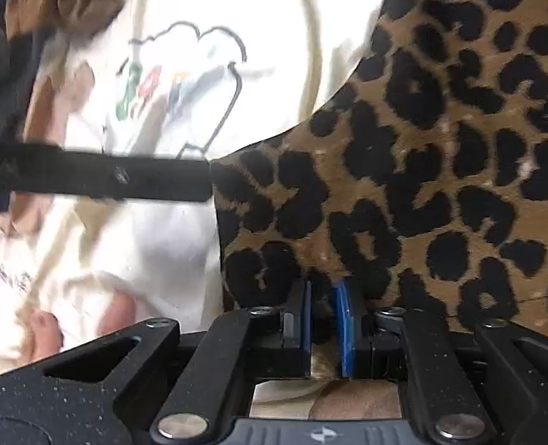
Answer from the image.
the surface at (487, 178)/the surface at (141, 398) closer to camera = the surface at (141, 398)
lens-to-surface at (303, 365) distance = 94 mm
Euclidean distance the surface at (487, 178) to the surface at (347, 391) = 98 mm
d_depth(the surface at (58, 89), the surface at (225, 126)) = 207 mm
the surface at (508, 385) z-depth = 66 mm
